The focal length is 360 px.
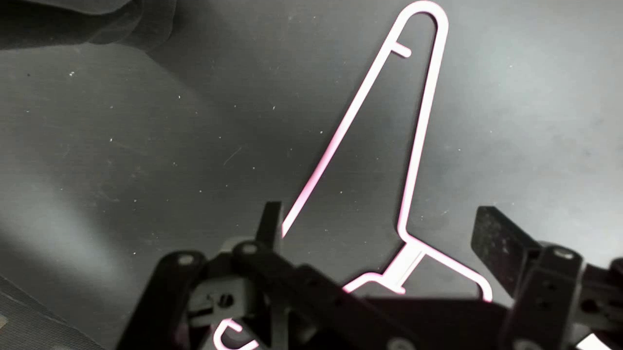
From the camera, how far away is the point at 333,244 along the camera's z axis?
339 millimetres

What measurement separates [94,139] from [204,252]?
0.500 ft

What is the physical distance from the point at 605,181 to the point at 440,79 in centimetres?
15.5

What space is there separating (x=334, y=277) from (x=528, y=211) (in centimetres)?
18.1

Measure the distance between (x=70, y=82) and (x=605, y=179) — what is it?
0.469 metres

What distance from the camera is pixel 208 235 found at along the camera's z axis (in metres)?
0.357

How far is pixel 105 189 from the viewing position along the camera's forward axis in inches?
14.18

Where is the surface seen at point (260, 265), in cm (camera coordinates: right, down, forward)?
(-1.6, 2.6, 10.7)

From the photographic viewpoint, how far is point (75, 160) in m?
0.356

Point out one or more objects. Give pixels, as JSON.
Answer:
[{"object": "pink hanger", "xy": [404, 265]}]

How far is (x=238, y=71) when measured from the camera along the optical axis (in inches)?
11.99

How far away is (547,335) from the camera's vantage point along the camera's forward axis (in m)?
0.073

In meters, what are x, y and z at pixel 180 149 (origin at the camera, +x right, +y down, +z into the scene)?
(-0.124, -0.025, 0.334)

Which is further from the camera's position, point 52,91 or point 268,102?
point 52,91

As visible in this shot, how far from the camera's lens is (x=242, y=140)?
0.322m

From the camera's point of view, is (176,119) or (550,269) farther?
(176,119)

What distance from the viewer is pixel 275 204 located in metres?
0.148

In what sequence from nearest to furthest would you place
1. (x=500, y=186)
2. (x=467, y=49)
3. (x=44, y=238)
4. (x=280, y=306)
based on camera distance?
(x=280, y=306) → (x=467, y=49) → (x=500, y=186) → (x=44, y=238)
